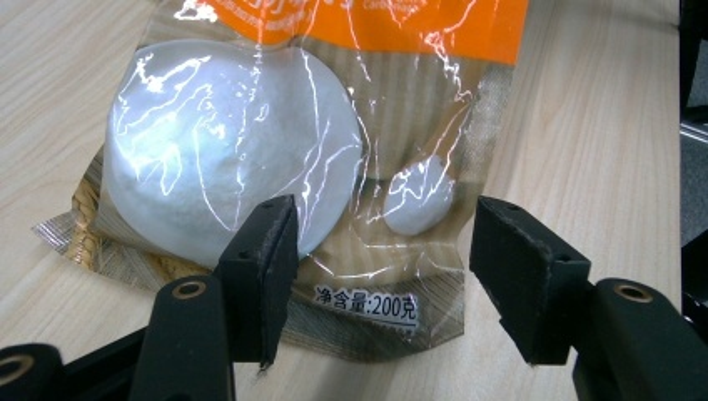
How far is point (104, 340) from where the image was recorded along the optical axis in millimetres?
123

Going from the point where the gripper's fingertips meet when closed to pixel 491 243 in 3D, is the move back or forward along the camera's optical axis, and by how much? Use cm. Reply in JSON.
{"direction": "back", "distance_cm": 2.5}

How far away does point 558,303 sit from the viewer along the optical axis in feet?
0.229

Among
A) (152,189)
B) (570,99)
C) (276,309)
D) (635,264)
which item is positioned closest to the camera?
(276,309)

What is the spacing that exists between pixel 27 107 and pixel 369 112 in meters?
0.160

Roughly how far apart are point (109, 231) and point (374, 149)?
0.095m

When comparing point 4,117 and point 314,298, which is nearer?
point 314,298

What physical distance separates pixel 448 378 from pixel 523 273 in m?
0.066

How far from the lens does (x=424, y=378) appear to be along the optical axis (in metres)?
0.123

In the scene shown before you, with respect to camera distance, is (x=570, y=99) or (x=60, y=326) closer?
(x=60, y=326)

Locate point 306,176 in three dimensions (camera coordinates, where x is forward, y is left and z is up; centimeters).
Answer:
(11.7, 1.5, 0.8)

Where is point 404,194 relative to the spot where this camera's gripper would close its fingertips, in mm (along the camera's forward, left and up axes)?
(8, -7, 9)

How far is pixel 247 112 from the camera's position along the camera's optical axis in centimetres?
11.7

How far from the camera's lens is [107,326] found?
12.5 centimetres

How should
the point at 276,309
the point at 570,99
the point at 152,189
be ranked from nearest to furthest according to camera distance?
the point at 276,309 < the point at 152,189 < the point at 570,99

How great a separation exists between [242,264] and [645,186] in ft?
0.609

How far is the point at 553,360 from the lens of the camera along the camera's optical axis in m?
0.074

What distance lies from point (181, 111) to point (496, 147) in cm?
13.5

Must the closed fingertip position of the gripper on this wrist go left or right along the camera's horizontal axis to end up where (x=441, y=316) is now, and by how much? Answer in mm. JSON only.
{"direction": "right", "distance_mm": 18}

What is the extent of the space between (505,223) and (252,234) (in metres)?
0.056

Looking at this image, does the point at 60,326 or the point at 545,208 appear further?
the point at 545,208

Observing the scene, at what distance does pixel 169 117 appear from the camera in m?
0.115

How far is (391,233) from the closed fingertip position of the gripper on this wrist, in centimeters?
0.8

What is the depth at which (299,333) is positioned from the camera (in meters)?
0.122

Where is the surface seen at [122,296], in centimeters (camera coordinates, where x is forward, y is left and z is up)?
(13.0, 8.3, -3.4)

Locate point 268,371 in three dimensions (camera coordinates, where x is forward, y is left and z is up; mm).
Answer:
(121, 29, -57)

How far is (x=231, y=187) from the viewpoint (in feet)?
0.368
